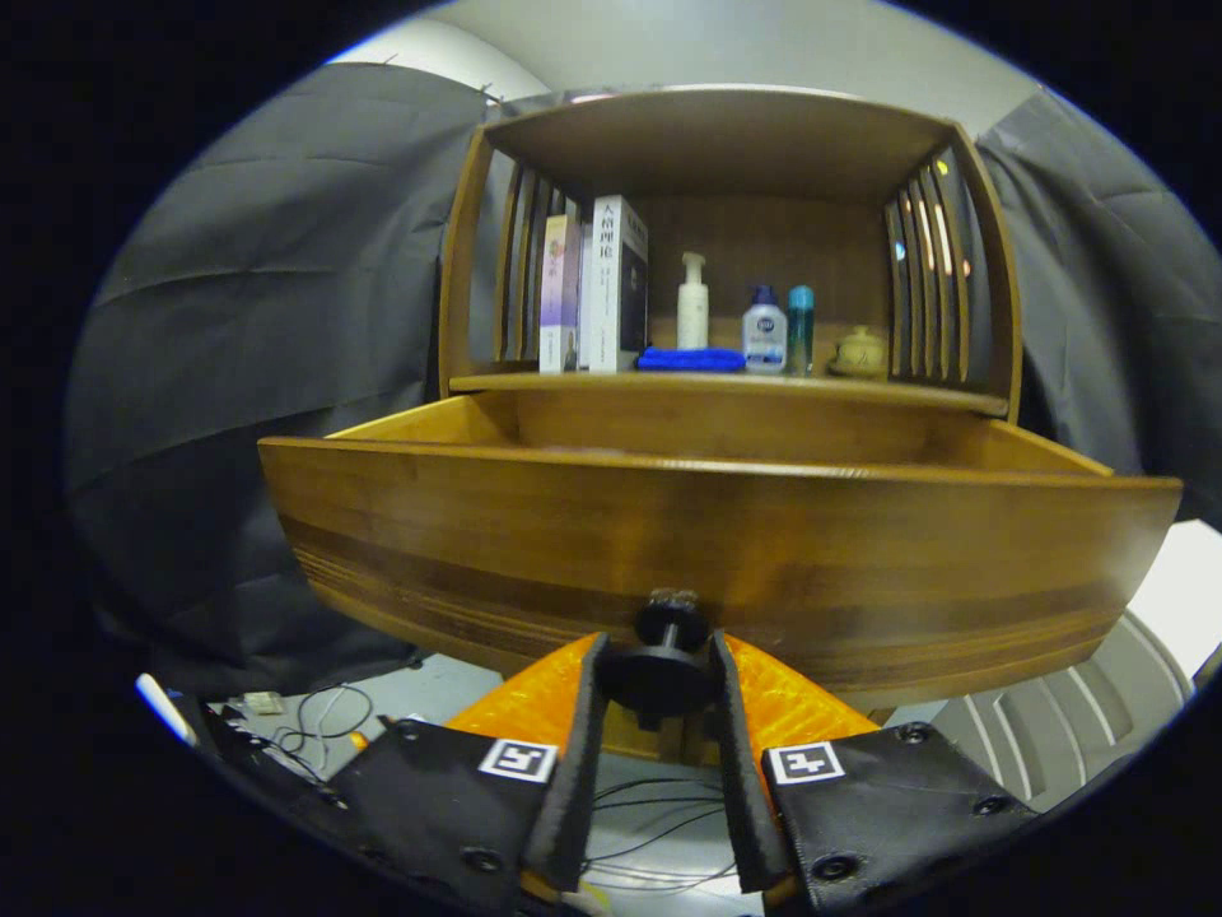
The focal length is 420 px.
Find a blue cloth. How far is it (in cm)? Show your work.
Location: (691, 362)
Edge pixels: (637, 361), (745, 361)
Apparent size = 745 - 637 = 108 px
Physical size ≈ 13.5 cm
Distance = focal length * physical size / apparent size = 420 * 13.5 / 108 = 52.5 cm
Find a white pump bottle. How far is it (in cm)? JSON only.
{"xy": [691, 302], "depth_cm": 53.1}
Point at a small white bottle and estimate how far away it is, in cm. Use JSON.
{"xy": [763, 330], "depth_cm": 51.8}
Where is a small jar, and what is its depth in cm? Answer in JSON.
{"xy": [859, 354], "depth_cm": 50.9}
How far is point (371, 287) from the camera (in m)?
0.690
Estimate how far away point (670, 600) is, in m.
0.143
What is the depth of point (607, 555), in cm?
14.4
